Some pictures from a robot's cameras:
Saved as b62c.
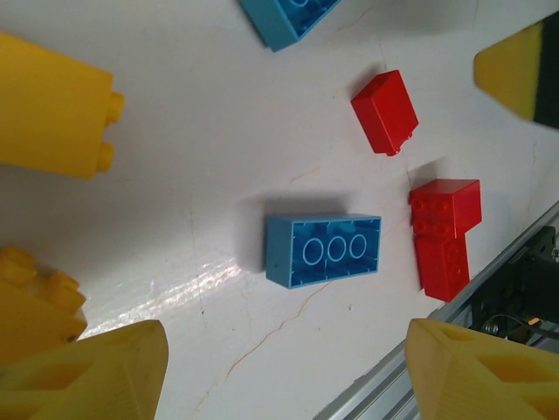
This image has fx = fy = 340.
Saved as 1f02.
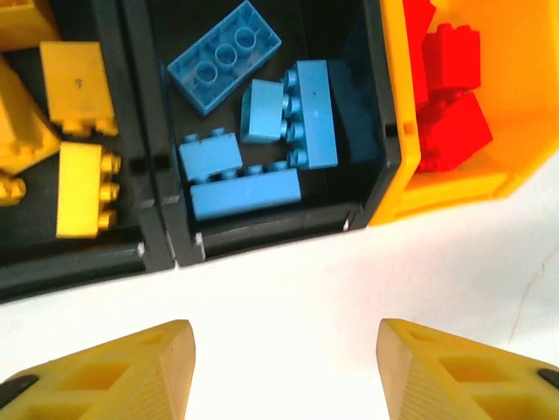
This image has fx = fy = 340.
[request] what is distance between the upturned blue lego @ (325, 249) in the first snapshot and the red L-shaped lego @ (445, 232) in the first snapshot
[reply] Around 10.4 cm.
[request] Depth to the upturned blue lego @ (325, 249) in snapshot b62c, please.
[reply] Around 17.1 cm.
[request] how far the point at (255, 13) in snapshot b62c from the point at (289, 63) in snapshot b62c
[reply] Around 3.1 cm.
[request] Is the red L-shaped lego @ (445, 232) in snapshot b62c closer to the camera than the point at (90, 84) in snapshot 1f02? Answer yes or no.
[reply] No.
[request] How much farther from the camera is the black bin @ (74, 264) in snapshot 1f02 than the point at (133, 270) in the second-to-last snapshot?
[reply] 3.4 cm.
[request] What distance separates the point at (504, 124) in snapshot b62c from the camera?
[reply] Around 32.7 cm.
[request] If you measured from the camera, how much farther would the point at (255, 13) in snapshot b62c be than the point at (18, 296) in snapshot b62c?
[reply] Around 5.9 cm.
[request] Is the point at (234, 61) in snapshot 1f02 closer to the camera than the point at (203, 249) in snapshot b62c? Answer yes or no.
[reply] No.
